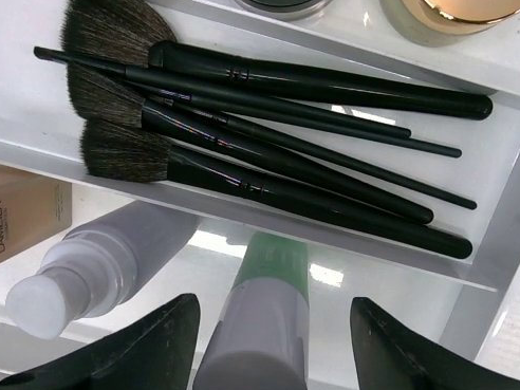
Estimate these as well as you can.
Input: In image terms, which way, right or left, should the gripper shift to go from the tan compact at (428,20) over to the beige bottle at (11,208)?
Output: left
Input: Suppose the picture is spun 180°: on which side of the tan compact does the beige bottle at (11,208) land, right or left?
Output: right
